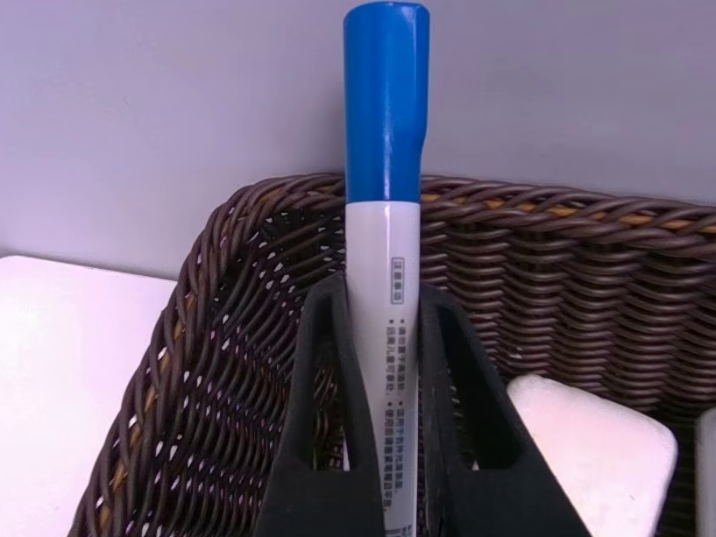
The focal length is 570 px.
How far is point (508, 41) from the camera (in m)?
0.137
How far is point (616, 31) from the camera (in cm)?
12.6
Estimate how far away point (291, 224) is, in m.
0.200
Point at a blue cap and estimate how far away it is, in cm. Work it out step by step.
Pixel: (385, 24)
Endpoints: (345, 102), (426, 102)
Size in pixels = 426 - 345 = 81 px
Physical size ≈ 1.7 cm
Distance = focal length · physical size / size in pixels = 570 · 1.7 / 81 = 12.0 cm
